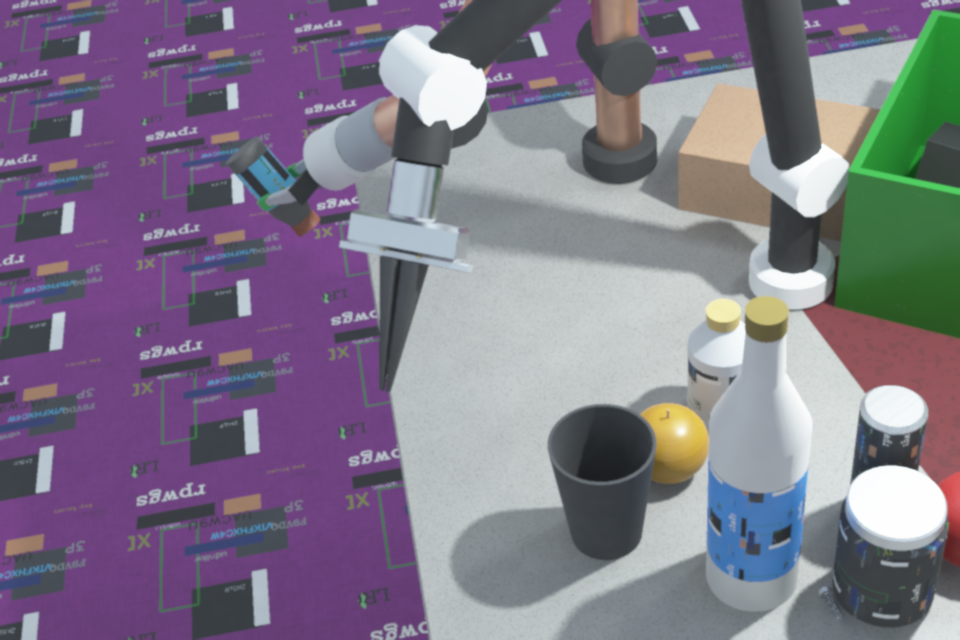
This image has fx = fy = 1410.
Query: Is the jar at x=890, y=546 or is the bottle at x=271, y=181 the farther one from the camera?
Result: the bottle
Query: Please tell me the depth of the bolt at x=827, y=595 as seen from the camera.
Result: 1.15 metres
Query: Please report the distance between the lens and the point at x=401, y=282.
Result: 1.19 metres
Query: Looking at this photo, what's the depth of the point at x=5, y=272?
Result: 2.79 metres
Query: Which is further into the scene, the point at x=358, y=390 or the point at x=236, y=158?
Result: the point at x=358, y=390
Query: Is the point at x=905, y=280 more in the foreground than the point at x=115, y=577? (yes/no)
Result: yes
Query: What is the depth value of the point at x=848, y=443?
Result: 1.28 metres
